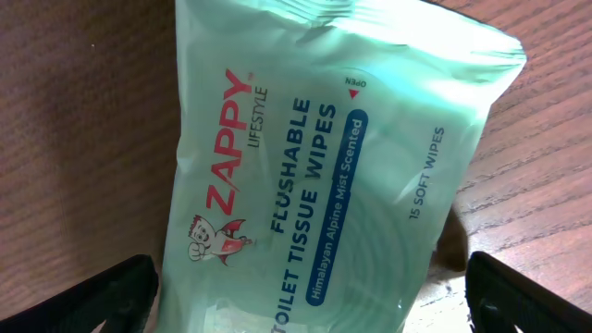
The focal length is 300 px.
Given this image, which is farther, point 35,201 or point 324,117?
point 35,201

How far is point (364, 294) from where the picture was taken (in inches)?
3.00

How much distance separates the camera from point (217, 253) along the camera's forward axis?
0.074 meters

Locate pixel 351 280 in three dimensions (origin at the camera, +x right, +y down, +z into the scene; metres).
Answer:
(0.013, 0.029, 0.075)

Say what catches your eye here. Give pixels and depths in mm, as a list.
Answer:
- wipes pack (323,176): 70 mm

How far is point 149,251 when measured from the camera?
0.100 m

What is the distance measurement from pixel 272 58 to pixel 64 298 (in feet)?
0.245

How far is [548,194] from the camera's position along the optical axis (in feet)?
0.306

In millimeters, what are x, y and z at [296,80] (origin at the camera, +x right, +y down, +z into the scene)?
(0, -20, 68)

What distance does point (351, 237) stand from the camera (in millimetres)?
73

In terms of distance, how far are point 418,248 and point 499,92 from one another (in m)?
0.046

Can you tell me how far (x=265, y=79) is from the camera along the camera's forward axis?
68 mm

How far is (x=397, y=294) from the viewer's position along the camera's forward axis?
0.253ft

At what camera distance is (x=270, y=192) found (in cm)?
7.2

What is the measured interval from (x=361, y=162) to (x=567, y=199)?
0.075 metres

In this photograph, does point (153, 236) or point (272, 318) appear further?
point (153, 236)
